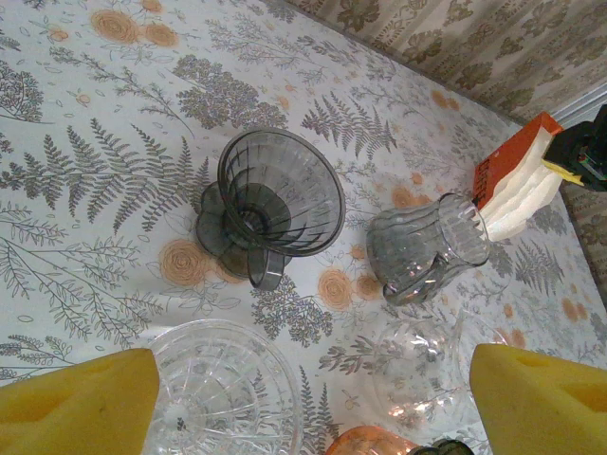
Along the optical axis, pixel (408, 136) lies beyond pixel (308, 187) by 22.3 centimeters.
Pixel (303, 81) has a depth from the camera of 46.0 centimeters.
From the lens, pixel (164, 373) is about 25.2 centimeters away.
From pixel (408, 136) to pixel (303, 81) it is 17.8 centimeters.
